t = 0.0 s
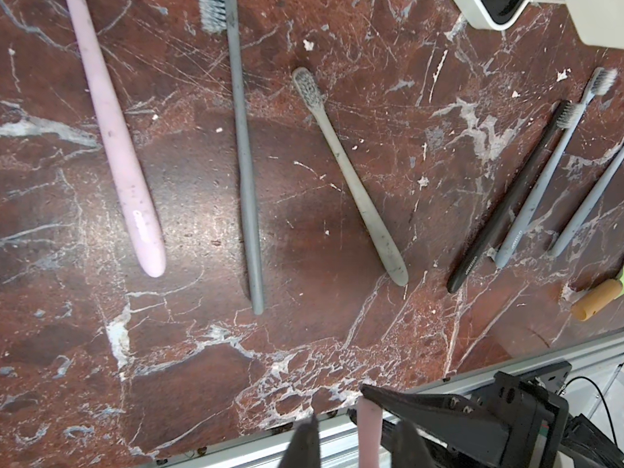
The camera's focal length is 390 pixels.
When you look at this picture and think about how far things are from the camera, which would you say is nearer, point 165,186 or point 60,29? Point 60,29
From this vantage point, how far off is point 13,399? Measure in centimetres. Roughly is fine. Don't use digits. Twenty-four centimetres
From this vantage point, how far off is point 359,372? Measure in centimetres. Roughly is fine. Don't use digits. Thirty-six centimetres
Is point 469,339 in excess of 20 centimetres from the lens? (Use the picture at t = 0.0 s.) Yep
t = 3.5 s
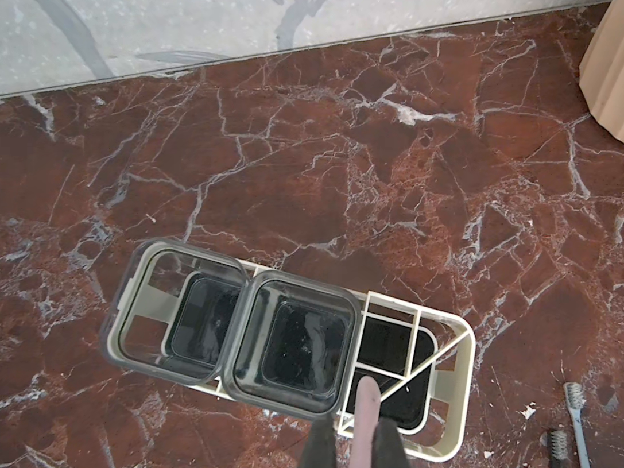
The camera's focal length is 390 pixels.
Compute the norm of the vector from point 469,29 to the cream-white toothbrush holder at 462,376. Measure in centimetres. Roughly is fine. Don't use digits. Thirty-nine centimetres
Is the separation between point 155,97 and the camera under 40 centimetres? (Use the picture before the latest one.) Yep
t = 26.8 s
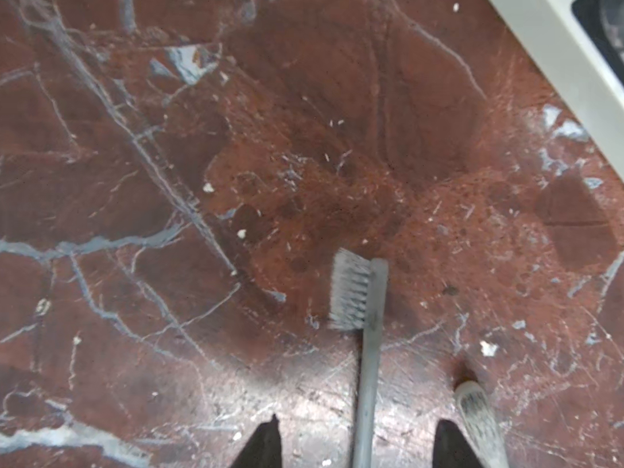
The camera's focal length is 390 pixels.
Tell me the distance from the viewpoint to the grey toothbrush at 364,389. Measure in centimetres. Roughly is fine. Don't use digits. Twelve centimetres
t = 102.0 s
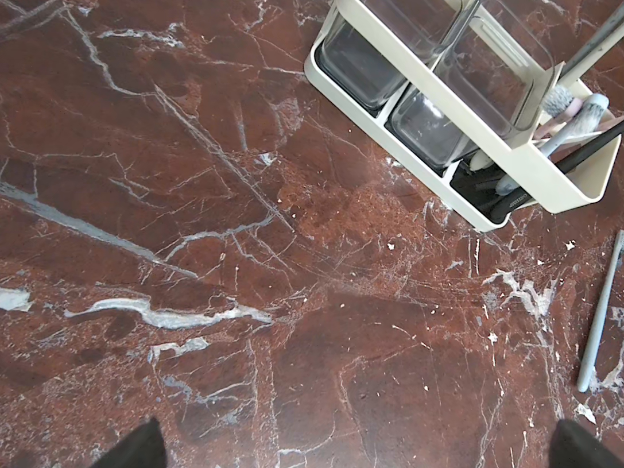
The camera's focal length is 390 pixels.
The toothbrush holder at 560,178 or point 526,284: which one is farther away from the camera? Point 526,284
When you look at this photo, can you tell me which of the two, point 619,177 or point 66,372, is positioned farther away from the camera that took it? Point 619,177
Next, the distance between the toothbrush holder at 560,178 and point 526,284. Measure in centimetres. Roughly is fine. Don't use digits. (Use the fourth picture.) Fifteen centimetres
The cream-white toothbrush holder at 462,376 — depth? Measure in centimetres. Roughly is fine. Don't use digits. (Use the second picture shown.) Twenty-three centimetres
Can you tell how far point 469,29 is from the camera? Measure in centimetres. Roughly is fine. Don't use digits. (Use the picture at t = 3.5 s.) Forty-four centimetres
